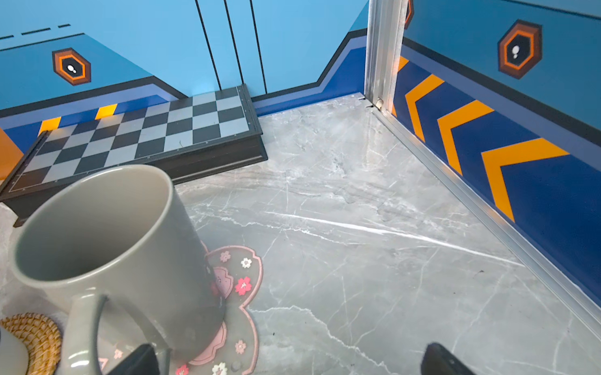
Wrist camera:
**Question:** Are the camera and point <385, 272> separated by more than 0.1 metres?
**Answer:** Yep.

**Question:** I'd like the distance from the camera to point <111, 140>.
**Answer:** 0.361 metres.

**Question:** Say whether point <61, 327> is located less than 0.5 metres from the camera that shot this.
**Answer:** Yep.

**Question:** Of point <332, 15> and point <328, 168>, which has the smaller depth?
**Answer:** Point <328, 168>.

**Question:** Compute the depth of point <404, 223> in camera coordinates.
**Answer:** 0.268 metres.

**Question:** What's the range from the camera to point <153, 181>?
**Answer:** 0.168 metres.

**Question:** Point <385, 272> to point <111, 140>, how far?
**Answer:** 0.373 metres.

